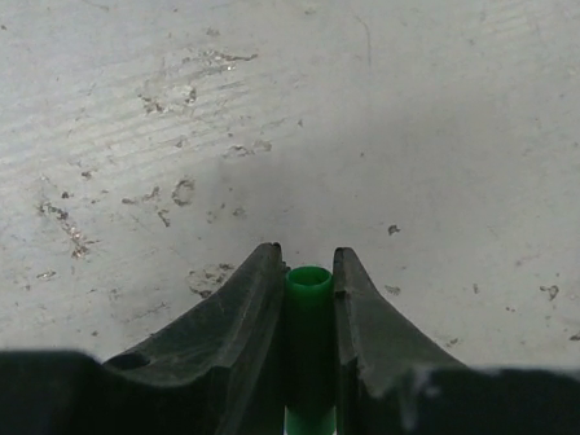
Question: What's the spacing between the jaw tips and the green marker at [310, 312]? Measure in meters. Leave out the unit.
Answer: 0.032

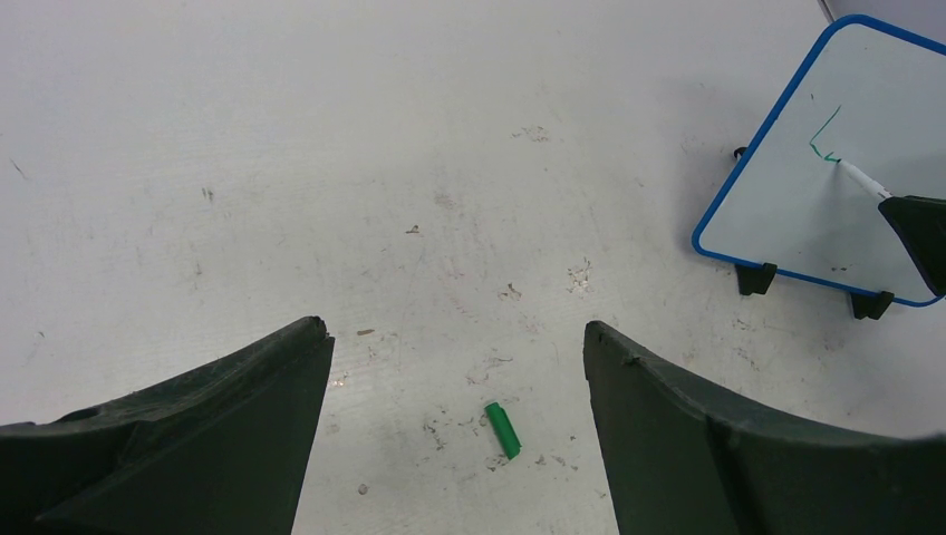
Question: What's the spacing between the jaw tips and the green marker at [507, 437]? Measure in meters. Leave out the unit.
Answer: 0.239

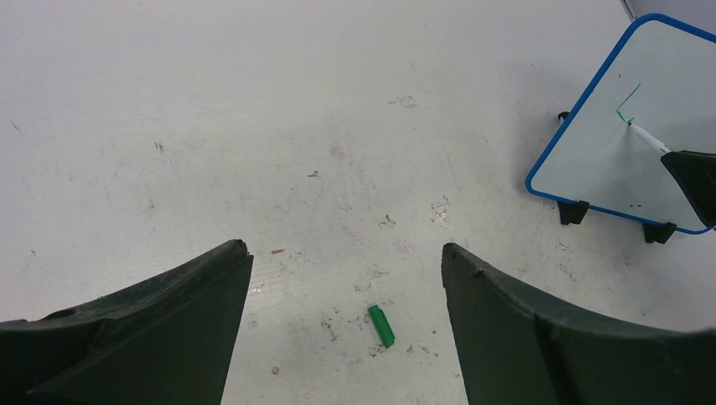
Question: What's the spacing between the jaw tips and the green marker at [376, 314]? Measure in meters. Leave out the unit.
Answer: 0.235

